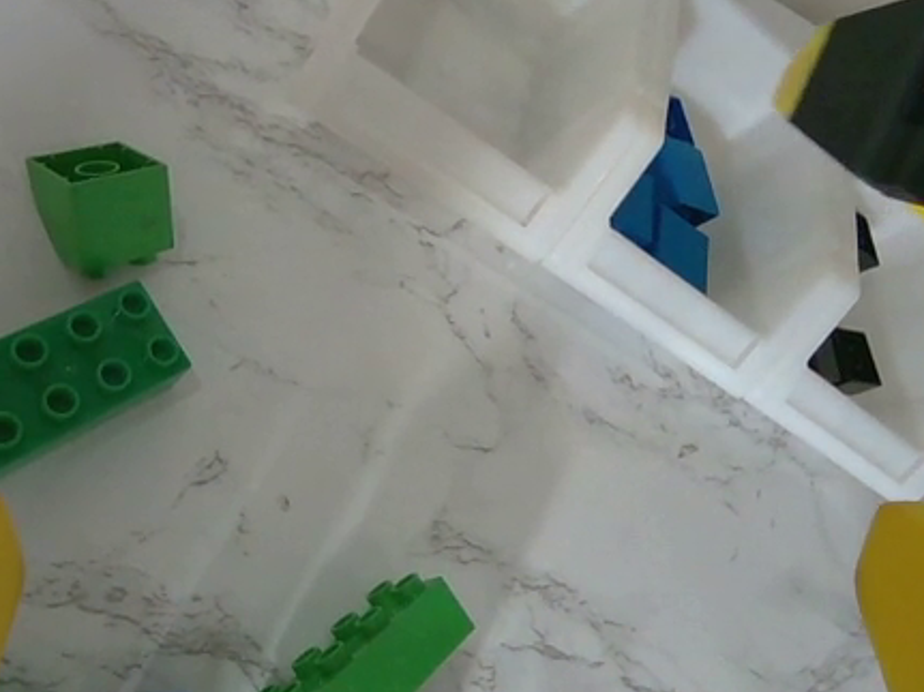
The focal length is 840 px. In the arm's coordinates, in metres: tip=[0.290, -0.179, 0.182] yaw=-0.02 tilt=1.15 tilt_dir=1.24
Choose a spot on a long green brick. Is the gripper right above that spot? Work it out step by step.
Long green brick: pixel (356, 678)
Where the gripper would land: (72, 662)
Error right in the image ≈ 0.067 m
Error up in the image ≈ -0.001 m
Image right, in the arm's axes = (cos(yaw), sin(yaw)) = (cos(-0.02), sin(-0.02)) = (1.000, -0.020)
Image up, in the arm's axes = (-sin(yaw), cos(yaw)) = (0.020, 1.000)
Move = error right × image right + error up × image up = 0.067 × (1.000, -0.020) + (-0.001) × (0.020, 1.000) = (0.067, -0.002) m
Target = tip + move = (0.290, -0.179) + (0.067, -0.002) = (0.357, -0.181) m
Distance to move = √(0.067² + (-0.002)²) = 0.067 m
Lined up (within 0.02 m)? 0.067 ≥ 0.02, so no
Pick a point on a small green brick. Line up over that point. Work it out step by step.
Small green brick: pixel (101, 204)
Where the gripper would land: (72, 662)
Error right in the image ≈ -0.026 m (measured in the arm's xy plane; from this camera angle, the point appears right of the landing spot)
Error up in the image ≈ 0.120 m
Image right, in the arm's axes = (cos(yaw), sin(yaw)) = (cos(-0.02), sin(-0.02)) = (1.000, -0.020)
Image up, in the arm's axes = (-sin(yaw), cos(yaw)) = (0.020, 1.000)
Move = error right × image right + error up × image up = -0.026 × (1.000, -0.020) + 0.120 × (0.020, 1.000) = (-0.024, 0.121) m
Target = tip + move = (0.290, -0.179) + (-0.024, 0.121) = (0.266, -0.058) m
Distance to move = √((-0.024)² + 0.121²) = 0.123 m
Lined up before the move (within 0.02 m)? 0.123 ≥ 0.02, so no
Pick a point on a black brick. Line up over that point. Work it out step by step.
Black brick: pixel (847, 358)
Where the gripper would land: (72, 662)
Error right in the image ≈ 0.348 m
Error up in the image ≈ 0.169 m
Image right, in the arm's axes = (cos(yaw), sin(yaw)) = (cos(-0.02), sin(-0.02)) = (1.000, -0.020)
Image up, in the arm's axes = (-sin(yaw), cos(yaw)) = (0.020, 1.000)
Move = error right × image right + error up × image up = 0.348 × (1.000, -0.020) + 0.169 × (0.020, 1.000) = (0.351, 0.162) m
Target = tip + move = (0.290, -0.179) + (0.351, 0.162) = (0.641, -0.017) m
Distance to move = √(0.351² + 0.162²) = 0.387 m
Lined up before the move (within 0.02 m)? 0.387 ≥ 0.02, so no
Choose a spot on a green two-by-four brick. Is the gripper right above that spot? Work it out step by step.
Green two-by-four brick: pixel (52, 382)
Where the gripper would land: (72, 662)
Error right in the image ≈ -0.025 m
Error up in the image ≈ 0.067 m
Image right, in the arm's axes = (cos(yaw), sin(yaw)) = (cos(-0.02), sin(-0.02)) = (1.000, -0.020)
Image up, in the arm's axes = (-sin(yaw), cos(yaw)) = (0.020, 1.000)
Move = error right × image right + error up × image up = -0.025 × (1.000, -0.020) + 0.067 × (0.020, 1.000) = (-0.024, 0.068) m
Target = tip + move = (0.290, -0.179) + (-0.024, 0.068) = (0.266, -0.111) m
Distance to move = √((-0.024)² + 0.068²) = 0.072 m
Lined up (within 0.02 m)? 0.072 ≥ 0.02, so no
